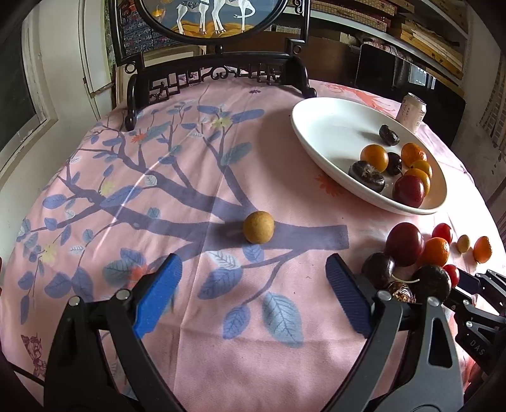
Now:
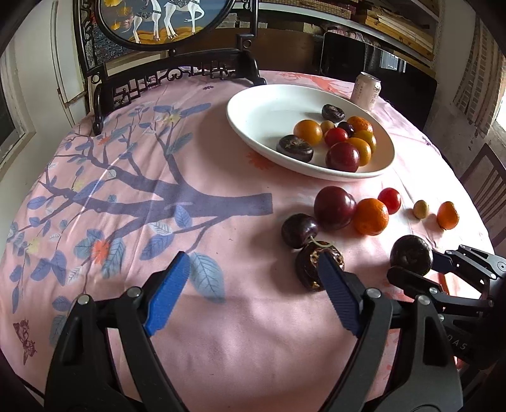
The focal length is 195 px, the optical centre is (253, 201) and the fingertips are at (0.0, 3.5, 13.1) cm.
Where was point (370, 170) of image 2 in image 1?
[432, 205]
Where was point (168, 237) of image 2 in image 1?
[235, 272]
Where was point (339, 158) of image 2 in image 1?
[408, 192]
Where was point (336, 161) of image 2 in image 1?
[404, 194]
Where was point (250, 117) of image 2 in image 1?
[311, 132]
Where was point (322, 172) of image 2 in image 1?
[393, 206]
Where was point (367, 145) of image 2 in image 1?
[427, 178]
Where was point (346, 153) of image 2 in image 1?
[415, 187]
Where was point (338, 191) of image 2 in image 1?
[412, 228]
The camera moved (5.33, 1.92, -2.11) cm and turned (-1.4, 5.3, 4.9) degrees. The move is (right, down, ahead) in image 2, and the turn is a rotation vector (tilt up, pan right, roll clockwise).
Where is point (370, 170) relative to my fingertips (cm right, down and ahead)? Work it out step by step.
Match in image 1: (432, 205)
Lens distortion: too large to triangulate
Estimated depth ~ 21.4 cm
Right of the camera ~ 15.0 cm
Down from the camera ~ -3.9 cm
Offset = (right, down, depth) - fingertips = (15.0, -3.9, 21.4) - (0.0, 3.5, 13.1) = (15.0, -7.4, 8.3) cm
Between the fingers? no
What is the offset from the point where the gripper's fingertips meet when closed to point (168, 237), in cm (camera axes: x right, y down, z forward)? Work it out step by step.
Match in image 1: (235, 272)
Lens distortion: too large to triangulate
Estimated depth ~ 15.9 cm
Right of the camera ~ -7.5 cm
Down from the camera ~ 3.2 cm
Offset = (right, down, depth) - fingertips = (-7.5, 3.2, 15.9) - (0.0, 3.5, 13.1) = (-7.5, -0.3, 2.8) cm
Between the fingers? no
